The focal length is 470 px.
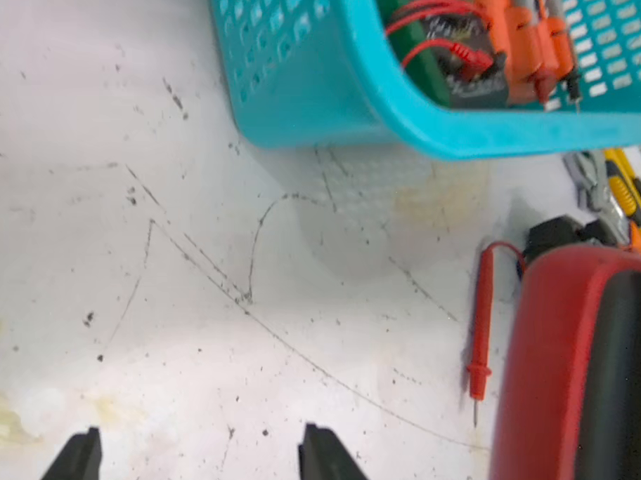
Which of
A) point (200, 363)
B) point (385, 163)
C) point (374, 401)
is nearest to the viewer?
point (200, 363)

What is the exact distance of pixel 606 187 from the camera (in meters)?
0.459

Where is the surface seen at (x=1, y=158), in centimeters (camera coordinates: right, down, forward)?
(-11.3, -2.6, 14.6)

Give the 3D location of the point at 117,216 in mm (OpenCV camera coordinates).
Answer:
(-79, -8, 173)

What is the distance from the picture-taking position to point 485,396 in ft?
1.011

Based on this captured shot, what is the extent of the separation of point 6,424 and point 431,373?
0.211m

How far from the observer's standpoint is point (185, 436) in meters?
0.179

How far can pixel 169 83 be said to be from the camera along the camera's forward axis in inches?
7.81

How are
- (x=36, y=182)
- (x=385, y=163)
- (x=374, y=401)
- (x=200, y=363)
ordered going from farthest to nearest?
1. (x=385, y=163)
2. (x=374, y=401)
3. (x=200, y=363)
4. (x=36, y=182)

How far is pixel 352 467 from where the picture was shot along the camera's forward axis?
8.9 centimetres

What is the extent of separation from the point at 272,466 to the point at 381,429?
65 millimetres

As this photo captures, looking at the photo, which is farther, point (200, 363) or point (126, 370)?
point (200, 363)

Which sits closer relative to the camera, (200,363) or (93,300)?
(93,300)

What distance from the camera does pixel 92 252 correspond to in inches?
6.46

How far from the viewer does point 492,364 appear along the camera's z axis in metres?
0.318

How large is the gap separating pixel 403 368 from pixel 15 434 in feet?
0.611

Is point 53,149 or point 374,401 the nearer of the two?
point 53,149

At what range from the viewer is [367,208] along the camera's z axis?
272mm

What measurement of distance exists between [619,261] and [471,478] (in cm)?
19.5

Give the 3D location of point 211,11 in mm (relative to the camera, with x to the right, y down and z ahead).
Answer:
(-53, -106, 221)

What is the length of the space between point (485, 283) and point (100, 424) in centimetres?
24.0

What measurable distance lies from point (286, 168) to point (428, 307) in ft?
0.369

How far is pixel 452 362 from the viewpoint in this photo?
0.969ft
